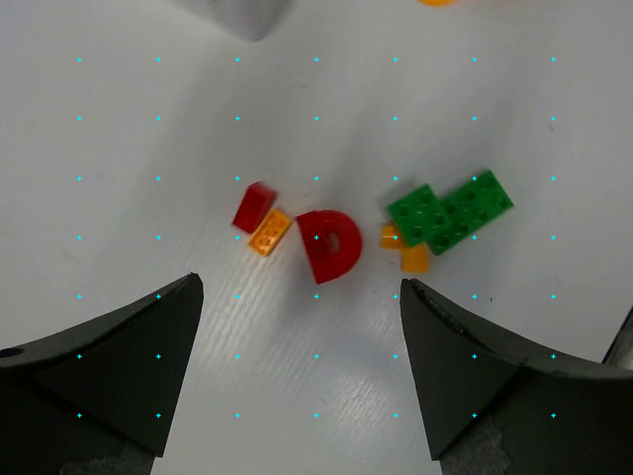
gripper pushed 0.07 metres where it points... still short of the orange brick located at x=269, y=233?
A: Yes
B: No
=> A
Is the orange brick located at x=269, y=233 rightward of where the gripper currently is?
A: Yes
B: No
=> B
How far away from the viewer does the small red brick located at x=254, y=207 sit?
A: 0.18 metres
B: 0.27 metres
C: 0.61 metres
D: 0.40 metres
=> B
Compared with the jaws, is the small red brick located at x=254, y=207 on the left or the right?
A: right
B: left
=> B
